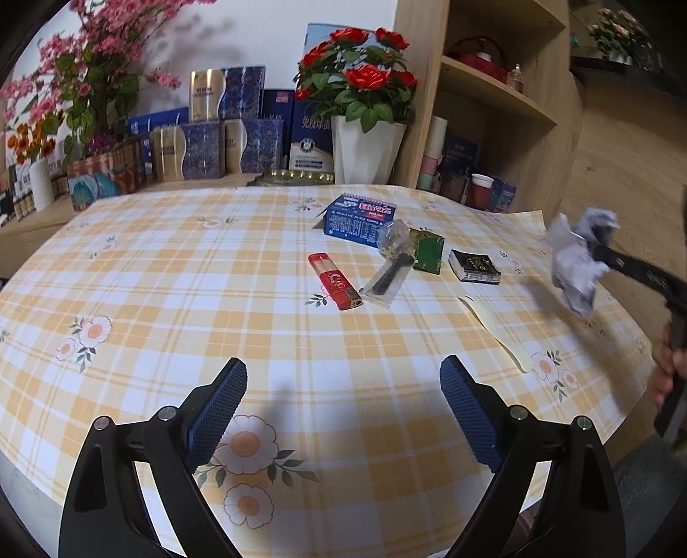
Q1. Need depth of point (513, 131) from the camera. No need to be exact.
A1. 0.63 m from the camera.

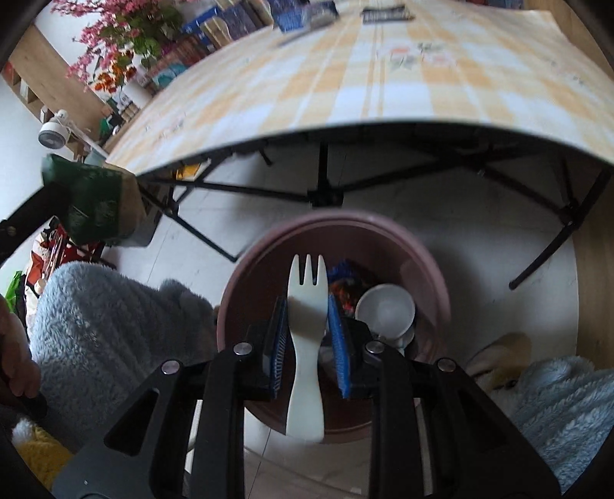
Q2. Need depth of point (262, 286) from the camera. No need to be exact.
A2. 0.32 m from the camera.

